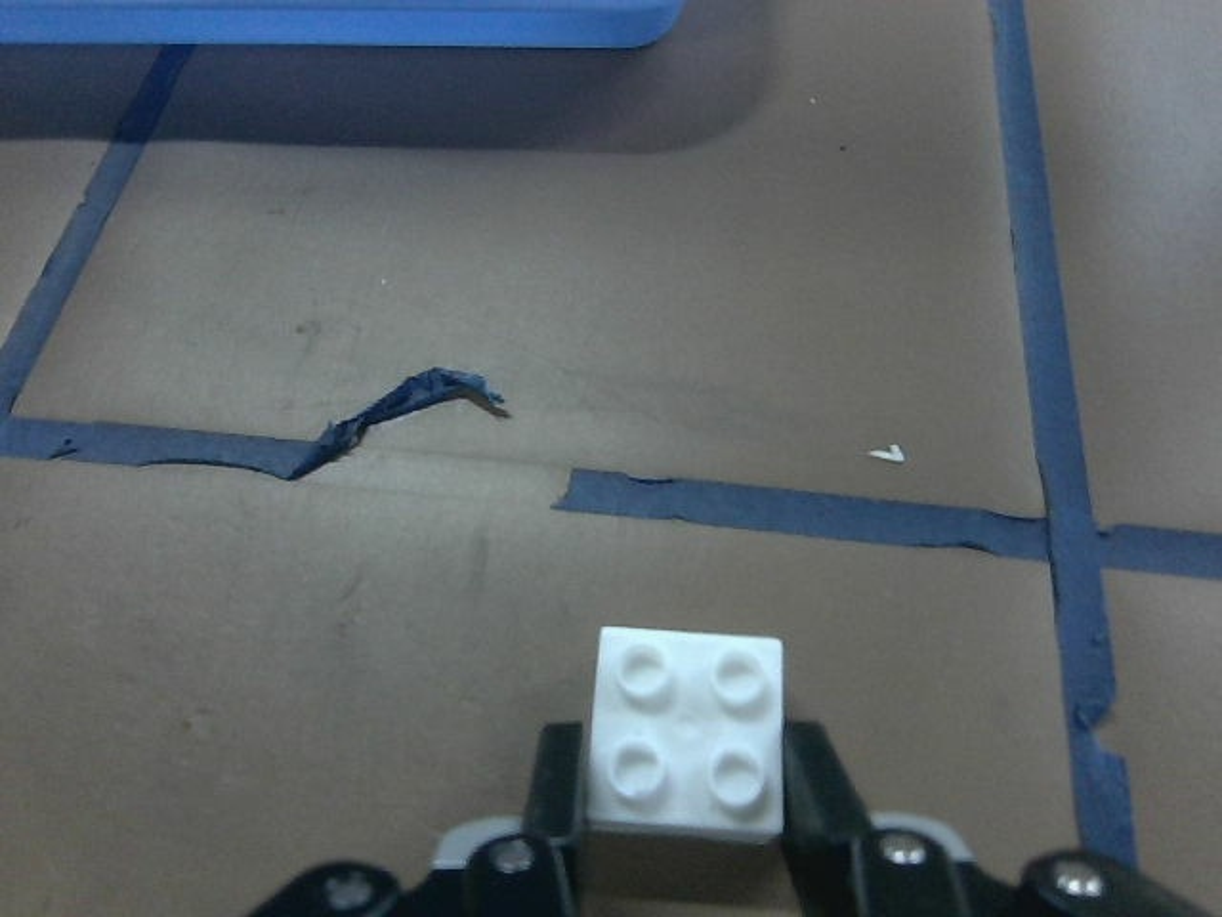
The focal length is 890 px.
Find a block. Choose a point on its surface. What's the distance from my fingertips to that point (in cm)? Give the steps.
Where the fingertips would meet: pixel (680, 778), depth: about 16.0 cm
Block: pixel (690, 705), depth: about 14.4 cm
Ahead = object depth - fingertip depth = 14.4 - 16.0 = -1.6 cm
Right of the fingertips: about 0.0 cm
Down from the fingertips: about -1.7 cm
Total distance = sqrt(ahead^2 + right^2 + down^2) = sqrt((-1.6)^2 + 0.0^2 + (-1.7)^2) = 2.3 cm
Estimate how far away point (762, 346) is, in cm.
20.4
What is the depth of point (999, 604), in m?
0.174
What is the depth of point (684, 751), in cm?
14.2
